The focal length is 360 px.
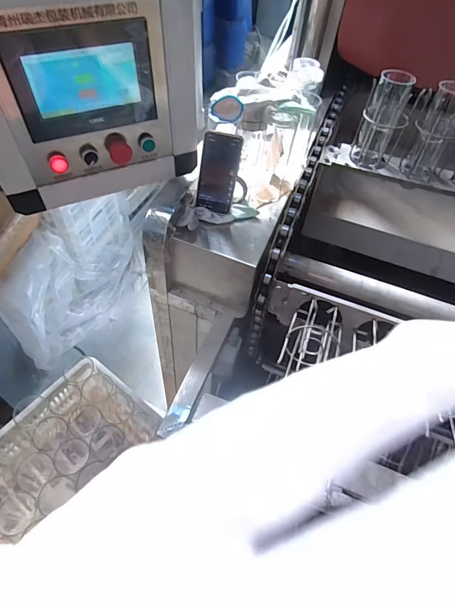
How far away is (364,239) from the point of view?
101.7cm

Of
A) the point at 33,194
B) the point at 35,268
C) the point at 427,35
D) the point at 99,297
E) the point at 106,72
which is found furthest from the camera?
the point at 99,297

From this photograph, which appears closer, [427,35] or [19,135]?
[19,135]

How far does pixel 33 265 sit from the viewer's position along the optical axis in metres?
1.457

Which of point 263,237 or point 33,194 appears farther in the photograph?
point 263,237

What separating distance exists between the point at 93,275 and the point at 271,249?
1.447 meters

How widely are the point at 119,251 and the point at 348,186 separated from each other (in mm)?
1342

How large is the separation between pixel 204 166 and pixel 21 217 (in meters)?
1.009

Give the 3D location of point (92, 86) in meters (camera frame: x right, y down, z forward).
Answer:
(-0.208, -0.333, 0.523)

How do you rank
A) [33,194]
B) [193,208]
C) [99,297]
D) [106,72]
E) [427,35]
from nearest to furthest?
1. [106,72]
2. [33,194]
3. [193,208]
4. [427,35]
5. [99,297]

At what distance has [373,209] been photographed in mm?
1002

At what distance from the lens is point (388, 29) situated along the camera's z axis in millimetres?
992

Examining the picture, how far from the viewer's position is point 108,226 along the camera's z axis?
1.894 m

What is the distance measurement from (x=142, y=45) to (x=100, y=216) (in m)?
1.400

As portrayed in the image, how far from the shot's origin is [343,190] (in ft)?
3.412

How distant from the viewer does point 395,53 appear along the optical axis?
103.1 cm

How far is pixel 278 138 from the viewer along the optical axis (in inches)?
31.22

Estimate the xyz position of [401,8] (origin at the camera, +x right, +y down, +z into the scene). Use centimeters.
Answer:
(48.8, -82.8, 94.9)

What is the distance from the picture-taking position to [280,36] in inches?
41.59

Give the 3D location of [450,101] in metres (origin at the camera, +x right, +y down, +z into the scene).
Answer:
(0.449, -0.407, 0.697)

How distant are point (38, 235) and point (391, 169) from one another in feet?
4.627

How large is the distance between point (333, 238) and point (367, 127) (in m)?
0.362

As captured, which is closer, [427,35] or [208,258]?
[208,258]
